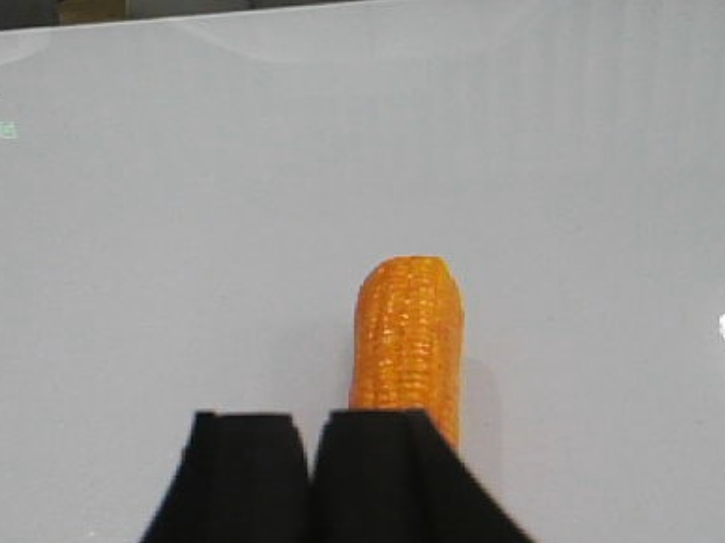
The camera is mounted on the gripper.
depth of the point at [497, 381] (cm):
38.9
estimated depth of the point at [506, 130] (cm):
59.5
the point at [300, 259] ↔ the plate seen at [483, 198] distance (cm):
not in frame
